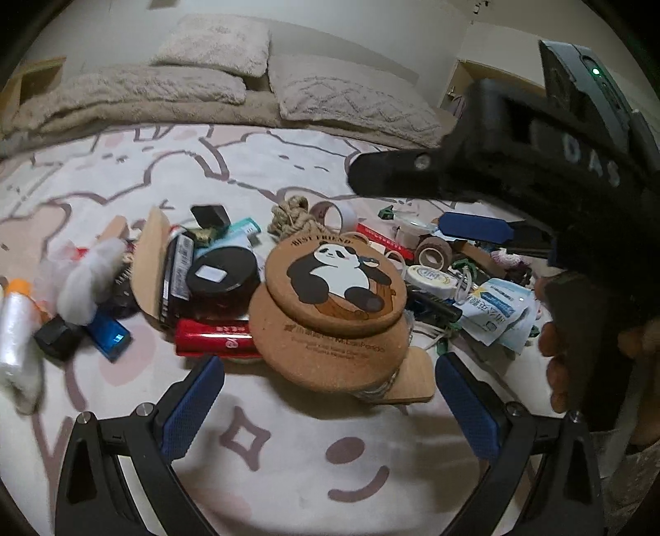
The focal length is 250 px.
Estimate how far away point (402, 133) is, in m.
0.747
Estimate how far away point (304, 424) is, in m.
0.127
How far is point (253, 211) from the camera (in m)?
0.262
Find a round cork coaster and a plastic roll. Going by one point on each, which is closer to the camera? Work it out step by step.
Round cork coaster: pixel (333, 283), depth ~ 15.7 cm
Plastic roll: pixel (434, 252), depth ~ 26.5 cm
Comparison: 15.7 < 26.5
Closer to the camera: round cork coaster
